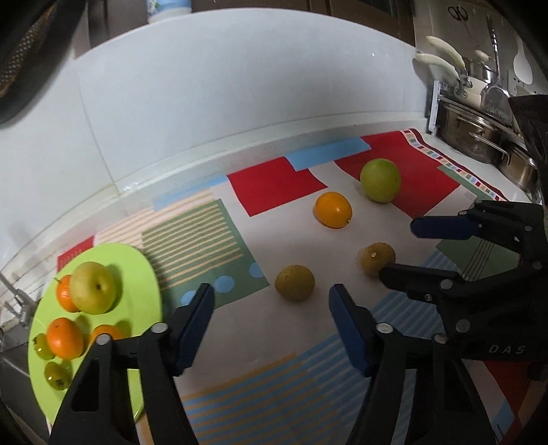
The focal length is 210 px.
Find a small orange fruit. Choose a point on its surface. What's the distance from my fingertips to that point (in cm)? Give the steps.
Where the fingertips would meet: at (271, 287), depth ≈ 13.1 cm
Small orange fruit: at (332, 207), depth ≈ 18.5 cm
Forward = object depth − fingertip depth = 18.5 − 13.1 = 5.4 cm
Right of the fingertips ≈ 5.5 cm
Down from the fingertips ≈ -5.7 cm
Total distance = √(forward² + right² + down²) = √(5.4² + 5.5² + (-5.7)²) = 9.6 cm
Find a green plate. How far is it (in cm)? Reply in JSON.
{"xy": [137, 308], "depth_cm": 13.7}
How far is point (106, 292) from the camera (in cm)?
13.4
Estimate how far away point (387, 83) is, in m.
0.305
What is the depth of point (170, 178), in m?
0.242
